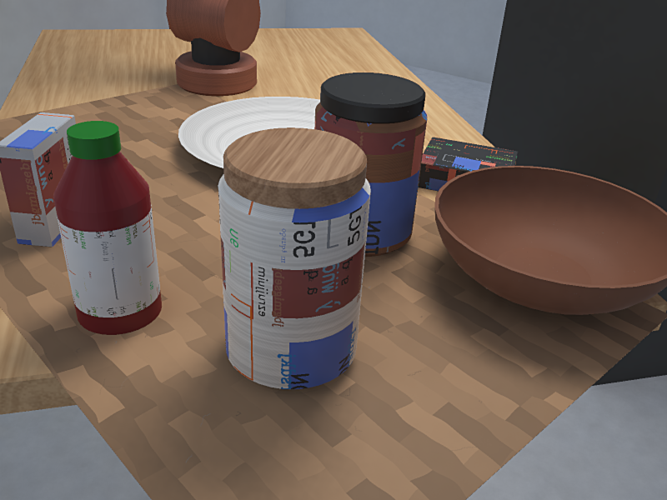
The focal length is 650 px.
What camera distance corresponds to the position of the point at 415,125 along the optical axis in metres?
0.49

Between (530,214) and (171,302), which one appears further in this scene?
(530,214)

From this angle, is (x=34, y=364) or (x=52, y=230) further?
(x=52, y=230)

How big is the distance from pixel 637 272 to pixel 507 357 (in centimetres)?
14.9

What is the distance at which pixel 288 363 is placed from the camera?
1.275ft

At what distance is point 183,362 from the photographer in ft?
1.39

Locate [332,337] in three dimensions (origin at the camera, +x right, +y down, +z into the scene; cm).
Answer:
(-0.1, 5.2, 38.9)

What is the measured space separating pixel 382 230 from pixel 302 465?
0.22 metres

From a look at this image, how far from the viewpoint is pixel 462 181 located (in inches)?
22.02

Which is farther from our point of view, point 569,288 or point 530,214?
point 530,214

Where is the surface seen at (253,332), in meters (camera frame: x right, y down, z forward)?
(-0.047, 0.048, 0.383)

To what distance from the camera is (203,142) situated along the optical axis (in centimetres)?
69.9

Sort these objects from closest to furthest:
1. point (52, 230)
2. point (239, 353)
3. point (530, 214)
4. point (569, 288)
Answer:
1. point (239, 353)
2. point (569, 288)
3. point (52, 230)
4. point (530, 214)

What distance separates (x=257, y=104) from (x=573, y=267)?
1.413 feet

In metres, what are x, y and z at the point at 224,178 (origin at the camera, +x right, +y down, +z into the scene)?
(-0.060, -0.039, 0.360)

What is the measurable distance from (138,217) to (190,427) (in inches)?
5.30

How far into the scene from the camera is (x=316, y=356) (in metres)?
0.39

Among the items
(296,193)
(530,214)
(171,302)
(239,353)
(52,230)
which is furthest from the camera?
(530,214)

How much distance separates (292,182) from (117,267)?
0.498 feet

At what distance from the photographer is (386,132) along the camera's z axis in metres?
0.48

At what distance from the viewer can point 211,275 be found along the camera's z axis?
51.0cm

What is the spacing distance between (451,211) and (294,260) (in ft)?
0.77

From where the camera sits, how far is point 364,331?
1.511ft
